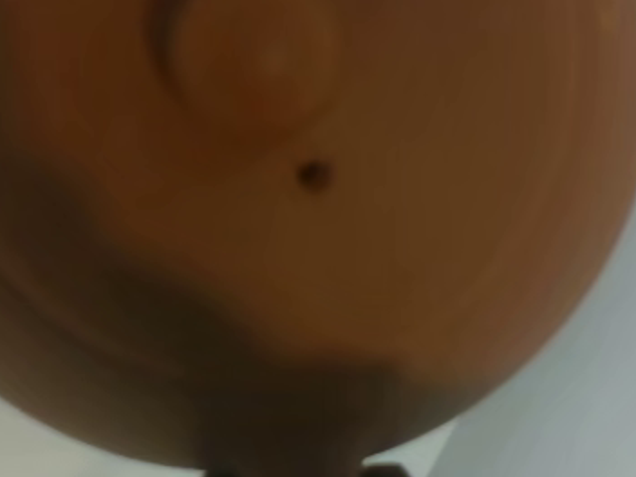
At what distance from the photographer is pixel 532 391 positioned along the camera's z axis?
49.2 cm

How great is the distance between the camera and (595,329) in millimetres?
476

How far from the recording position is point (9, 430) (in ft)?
0.862

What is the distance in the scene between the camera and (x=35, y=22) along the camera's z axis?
0.488ft

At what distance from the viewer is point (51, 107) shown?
0.149 metres

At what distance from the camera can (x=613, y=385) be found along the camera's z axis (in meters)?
0.476

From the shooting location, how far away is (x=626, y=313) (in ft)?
1.537

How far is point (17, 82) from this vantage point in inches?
5.87
